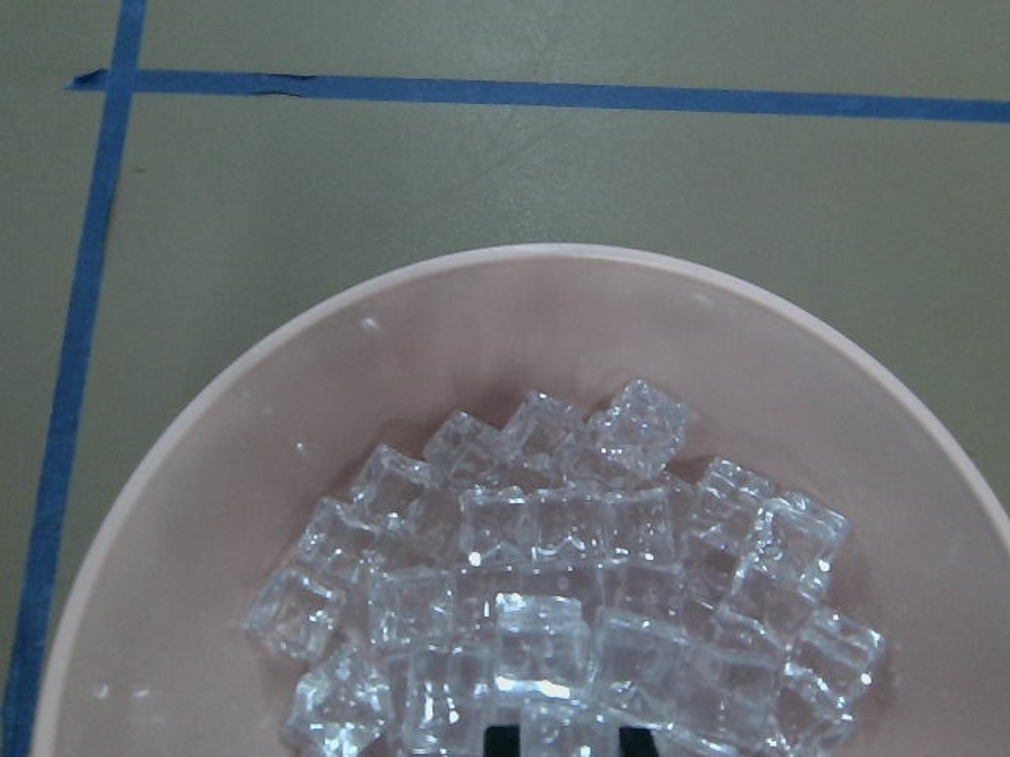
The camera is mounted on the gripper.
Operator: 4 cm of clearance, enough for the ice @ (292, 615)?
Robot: Yes
